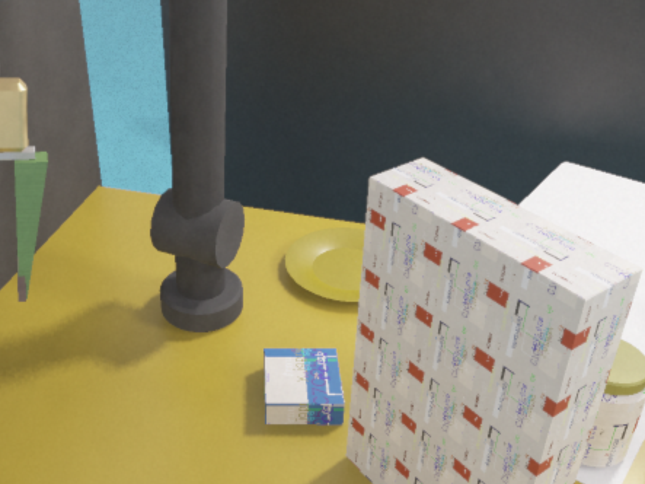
The distance between the lens and the box located at (302, 387) is 30.7 inches.
The estimated depth of the point at (2, 155) from the camera is 18.6 inches.
Relative to the camera, the point at (487, 88) sits at a depth of 52.4 inches.
In the comparison between the point at (267, 295) and the point at (498, 181), the closer to the camera is the point at (267, 295).
The vector from the point at (472, 289) to the box located at (302, 387) has a length of 12.0 inches.
The camera is separated from the point at (278, 391) by 30.3 inches.
